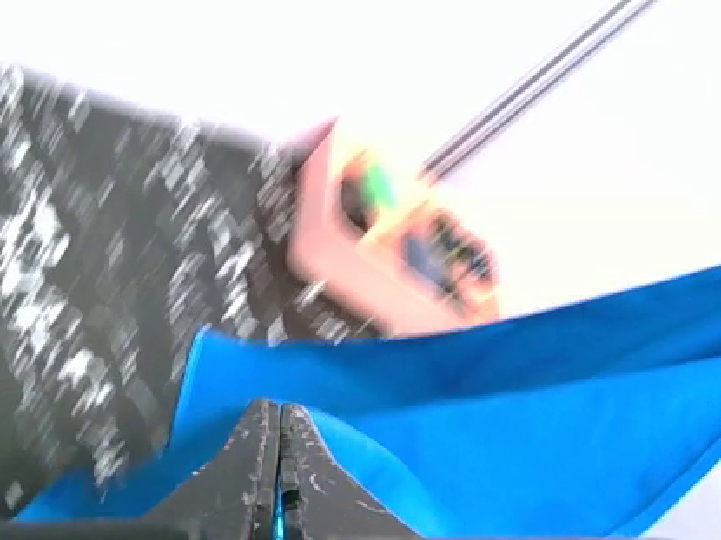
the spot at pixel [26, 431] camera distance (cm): 44.2
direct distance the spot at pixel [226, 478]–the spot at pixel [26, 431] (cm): 41.4
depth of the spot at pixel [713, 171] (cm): 83.3
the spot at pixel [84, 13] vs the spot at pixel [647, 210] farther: spot at pixel [647, 210]
